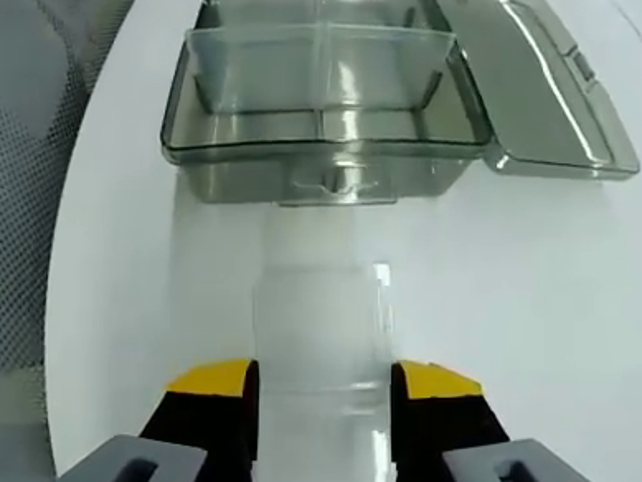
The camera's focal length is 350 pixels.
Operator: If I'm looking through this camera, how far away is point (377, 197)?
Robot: 150 mm
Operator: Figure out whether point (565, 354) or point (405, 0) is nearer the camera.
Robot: point (565, 354)
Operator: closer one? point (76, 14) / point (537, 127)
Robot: point (537, 127)
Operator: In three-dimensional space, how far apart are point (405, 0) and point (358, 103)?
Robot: 80 mm
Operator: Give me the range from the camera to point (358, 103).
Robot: 163 mm
